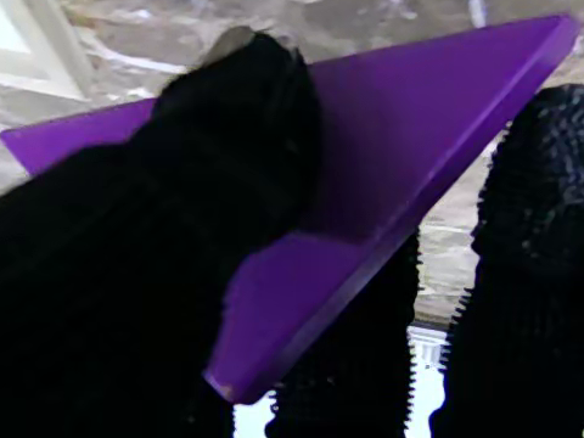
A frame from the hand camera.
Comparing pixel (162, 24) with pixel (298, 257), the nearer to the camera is pixel (298, 257).
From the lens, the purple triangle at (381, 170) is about 106 millimetres away.
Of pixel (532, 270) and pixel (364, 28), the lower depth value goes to pixel (532, 270).
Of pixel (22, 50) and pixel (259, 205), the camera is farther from pixel (22, 50).
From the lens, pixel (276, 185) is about 81 millimetres away.
